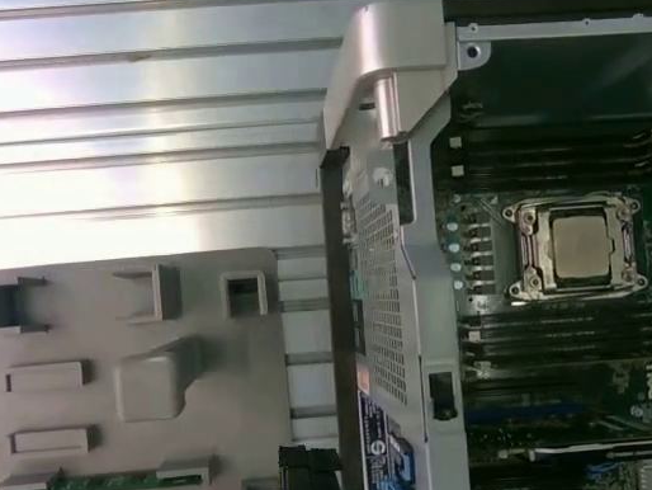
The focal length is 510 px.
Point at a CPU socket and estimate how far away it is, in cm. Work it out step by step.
Pixel: (577, 251)
Edges: (521, 252), (633, 243)
Span in the image = √((633 − 521)² + (252 − 243)²) = 112 px
Actual span ≈ 8.4 cm
Depth = focal length × actual span ÷ span in the image = 510 × 8.4 ÷ 112 = 38.2 cm
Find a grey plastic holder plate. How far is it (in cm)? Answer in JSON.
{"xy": [53, 377], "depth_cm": 35.3}
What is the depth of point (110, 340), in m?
0.36
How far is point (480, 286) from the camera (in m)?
0.36
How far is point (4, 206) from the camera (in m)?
0.37
